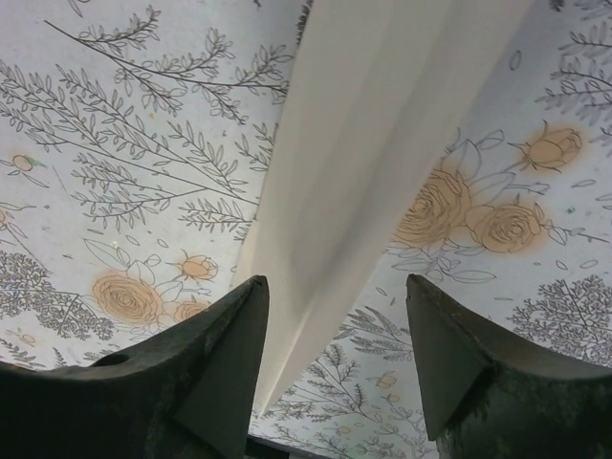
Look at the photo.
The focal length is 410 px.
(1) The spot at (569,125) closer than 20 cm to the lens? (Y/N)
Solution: Y.
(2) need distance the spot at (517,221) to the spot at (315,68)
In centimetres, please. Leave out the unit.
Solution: 10.8
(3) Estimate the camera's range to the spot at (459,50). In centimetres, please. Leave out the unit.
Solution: 14.0
